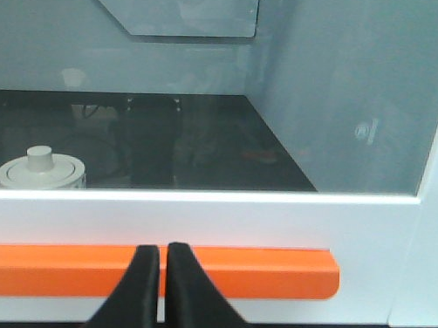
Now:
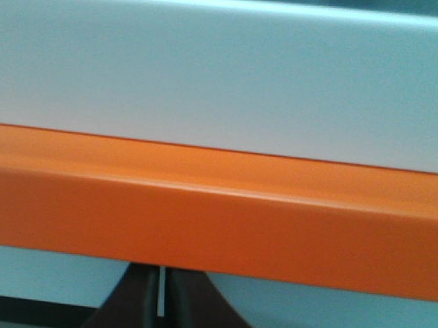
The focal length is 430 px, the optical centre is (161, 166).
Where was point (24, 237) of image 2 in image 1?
[58, 288]
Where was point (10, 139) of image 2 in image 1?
[47, 246]
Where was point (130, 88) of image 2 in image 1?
[97, 220]
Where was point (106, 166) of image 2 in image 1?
[90, 254]
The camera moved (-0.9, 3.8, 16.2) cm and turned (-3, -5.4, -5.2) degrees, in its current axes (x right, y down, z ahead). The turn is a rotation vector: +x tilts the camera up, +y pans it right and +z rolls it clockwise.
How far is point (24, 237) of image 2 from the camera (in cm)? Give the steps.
Same point in image 1: (58, 288)
Lens distortion: small
Corrected for the turn = (58, 288) rotated by (3, 5.4, 5.2) degrees = (92, 254)
Parallax in x = 92 - 24 = 68 px
Pixels from centre = 92 - 161 = -69 px
Depth = (focal length * move right - pixels from centre * move ahead) / parallax = (430 * (-0.9) - (-69) * 16.2) / 68 = (-387 - (-1117.8)) / 68 = 730.8 / 68 = 10.7 cm
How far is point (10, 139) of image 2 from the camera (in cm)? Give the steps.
Same point in image 1: (47, 246)
Lens distortion: small
Corrected for the turn = (47, 246) rotated by (3, 5.4, 5.2) degrees = (85, 213)
Parallax in x = 85 - 10 = 75 px
Pixels from centre = 85 - 161 = -76 px
Depth = (focal length * move right - pixels from centre * move ahead) / parallax = (430 * (-0.9) - (-76) * 16.2) / 75 = (-387 - (-1231.2)) / 75 = 844.2 / 75 = 11.3 cm
